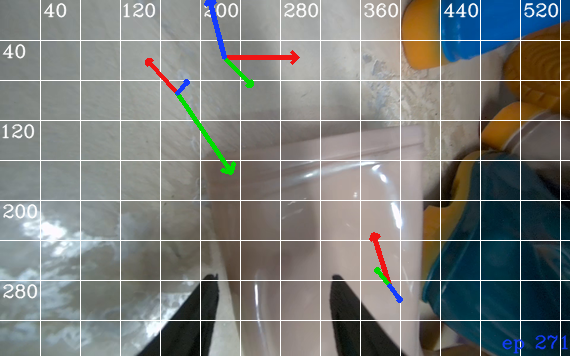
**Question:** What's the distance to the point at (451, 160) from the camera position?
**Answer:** roughly 24.3 centimeters

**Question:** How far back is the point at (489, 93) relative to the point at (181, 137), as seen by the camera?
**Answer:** roughly 19.6 centimeters

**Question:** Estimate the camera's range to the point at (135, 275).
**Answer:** roughly 9.0 centimeters

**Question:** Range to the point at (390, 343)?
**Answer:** roughly 6.1 centimeters

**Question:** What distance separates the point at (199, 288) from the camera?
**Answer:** roughly 7.9 centimeters

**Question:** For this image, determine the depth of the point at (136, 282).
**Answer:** roughly 9.1 centimeters

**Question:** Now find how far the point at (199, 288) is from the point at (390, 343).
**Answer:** roughly 6.8 centimeters

